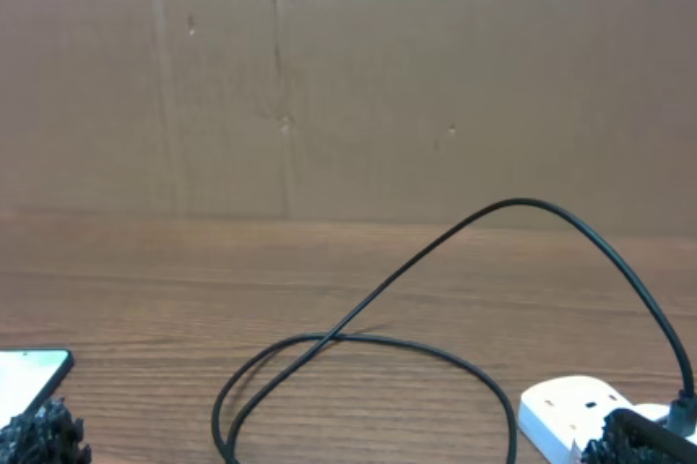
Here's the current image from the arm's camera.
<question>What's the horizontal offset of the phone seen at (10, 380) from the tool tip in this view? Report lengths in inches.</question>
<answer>Left: 9.6 inches</answer>
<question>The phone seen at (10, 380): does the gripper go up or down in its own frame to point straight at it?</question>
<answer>Down</answer>
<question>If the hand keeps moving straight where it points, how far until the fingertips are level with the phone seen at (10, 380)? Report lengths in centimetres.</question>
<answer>22.8 centimetres</answer>
